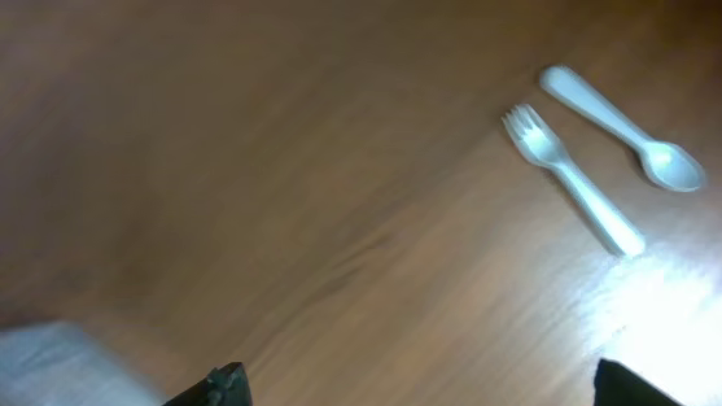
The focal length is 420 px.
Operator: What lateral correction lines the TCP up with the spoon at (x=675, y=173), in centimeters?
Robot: 22.3 to the right
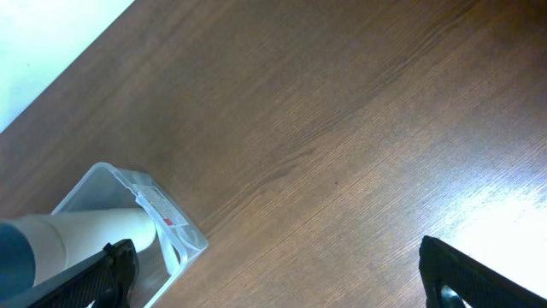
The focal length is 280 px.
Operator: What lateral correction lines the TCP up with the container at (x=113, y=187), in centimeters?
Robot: 24.4 to the left
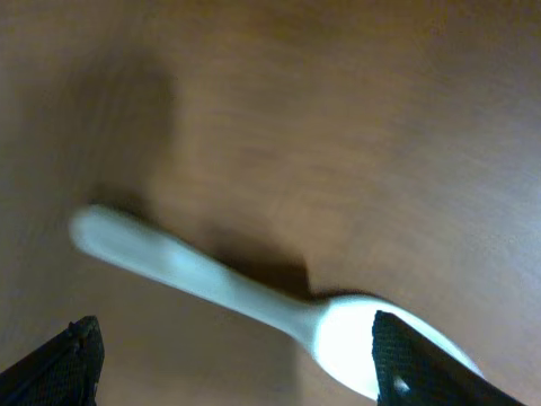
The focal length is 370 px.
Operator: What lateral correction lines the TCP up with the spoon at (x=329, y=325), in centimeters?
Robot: 3.5 to the right
